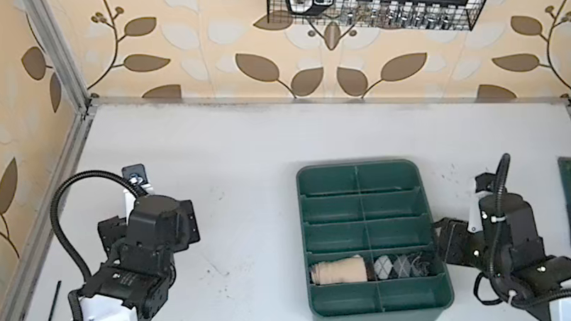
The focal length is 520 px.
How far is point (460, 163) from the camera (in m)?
1.10
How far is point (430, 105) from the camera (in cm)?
122.3
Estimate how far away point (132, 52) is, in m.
1.15
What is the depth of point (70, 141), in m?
1.21
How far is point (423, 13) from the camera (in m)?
0.89
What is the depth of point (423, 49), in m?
1.16
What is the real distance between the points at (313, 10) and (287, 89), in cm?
36.6
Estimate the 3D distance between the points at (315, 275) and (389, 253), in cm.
13.8
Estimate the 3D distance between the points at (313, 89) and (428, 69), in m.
0.27
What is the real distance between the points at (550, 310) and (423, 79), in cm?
70.0
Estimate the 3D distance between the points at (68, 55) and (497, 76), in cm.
97.2
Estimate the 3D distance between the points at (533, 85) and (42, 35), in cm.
110.5
